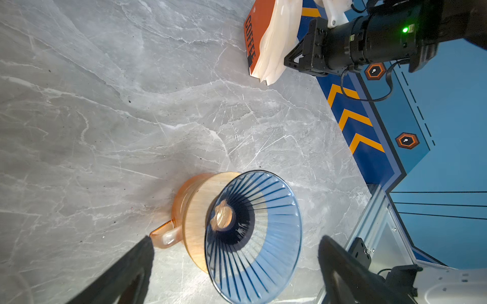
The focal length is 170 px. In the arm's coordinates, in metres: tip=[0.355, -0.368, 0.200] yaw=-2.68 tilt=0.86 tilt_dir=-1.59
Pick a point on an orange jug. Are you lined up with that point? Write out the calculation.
Orange jug: pixel (195, 211)
Going straight down, the gripper lands at: (193, 226)
Offset right in the picture: about 0.000 m
Offset up in the picture: about 0.013 m
Picture right, in the arm's axes = (cos(yaw), sin(yaw)) = (cos(-2.68), sin(-2.68)) = (-0.895, -0.445)
Picture up, in the arm's axes = (-sin(yaw), cos(yaw)) = (0.445, -0.895)
Move = offset right * picture right + offset up * picture up = 0.000 * (-0.895, -0.445) + 0.013 * (0.445, -0.895) = (0.006, -0.012) m
Target = tip + move = (0.355, -0.368) + (0.006, -0.012) = (0.361, -0.380) m
Distance to move = sqrt(0.006^2 + (-0.012)^2) = 0.013 m
Lined up (within 0.02 m)? 0.013 < 0.02, so yes
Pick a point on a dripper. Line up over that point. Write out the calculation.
Dripper: pixel (253, 237)
Going straight down, the gripper lands at: (193, 226)
Offset right in the picture: about 0.064 m
Offset up in the picture: about -0.014 m
Picture right, in the arm's axes = (cos(yaw), sin(yaw)) = (cos(-2.68), sin(-2.68)) = (-0.895, -0.445)
Picture up, in the arm's axes = (-sin(yaw), cos(yaw)) = (0.445, -0.895)
Move = offset right * picture right + offset up * picture up = 0.064 * (-0.895, -0.445) + (-0.014) * (0.445, -0.895) = (-0.064, -0.016) m
Target = tip + move = (0.355, -0.368) + (-0.064, -0.016) = (0.291, -0.384) m
Distance to move = sqrt((-0.064)^2 + (-0.016)^2) = 0.066 m
Lined up before the move (within 0.02 m)? 0.066 >= 0.02, so no
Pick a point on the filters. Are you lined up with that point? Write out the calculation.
Filters: pixel (277, 40)
Going straight down, the gripper lands at: (193, 226)
Offset right in the picture: about 0.130 m
Offset up in the picture: about 0.278 m
Picture right, in the arm's axes = (cos(yaw), sin(yaw)) = (cos(-2.68), sin(-2.68)) = (-0.895, -0.445)
Picture up, in the arm's axes = (-sin(yaw), cos(yaw)) = (0.445, -0.895)
Move = offset right * picture right + offset up * picture up = 0.130 * (-0.895, -0.445) + 0.278 * (0.445, -0.895) = (0.007, -0.307) m
Target = tip + move = (0.355, -0.368) + (0.007, -0.307) = (0.362, -0.675) m
Distance to move = sqrt(0.007^2 + (-0.307)^2) = 0.307 m
Lined up (within 0.02 m)? 0.307 >= 0.02, so no
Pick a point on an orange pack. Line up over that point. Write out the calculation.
Orange pack: pixel (254, 45)
Going straight down, the gripper lands at: (193, 226)
Offset right in the picture: about 0.118 m
Offset up in the picture: about 0.305 m
Picture right, in the arm's axes = (cos(yaw), sin(yaw)) = (cos(-2.68), sin(-2.68)) = (-0.895, -0.445)
Picture up, in the arm's axes = (-sin(yaw), cos(yaw)) = (0.445, -0.895)
Move = offset right * picture right + offset up * picture up = 0.118 * (-0.895, -0.445) + 0.305 * (0.445, -0.895) = (0.030, -0.325) m
Target = tip + move = (0.355, -0.368) + (0.030, -0.325) = (0.385, -0.693) m
Distance to move = sqrt(0.030^2 + (-0.325)^2) = 0.326 m
Lined up before the move (within 0.02 m)? 0.326 >= 0.02, so no
